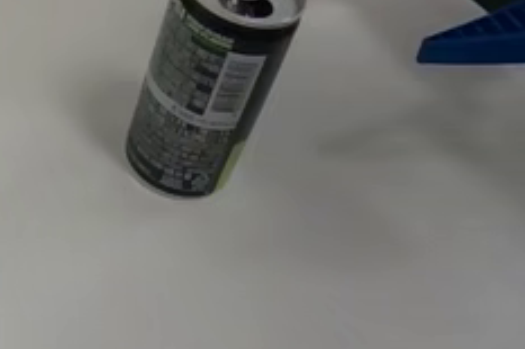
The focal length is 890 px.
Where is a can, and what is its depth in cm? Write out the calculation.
Location: (210, 68)
Endpoints: (152, 52), (269, 91)
Size in pixels = √((269 - 152)² + (91 - 52)²) = 123 px
Actual size ≈ 5.1 cm
Distance from the camera = focal length · actual size / size in pixels = 890 · 5.1 / 123 = 36.9 cm
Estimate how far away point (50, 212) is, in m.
0.379
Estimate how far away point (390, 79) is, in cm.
50.9
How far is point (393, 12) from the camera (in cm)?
55.5
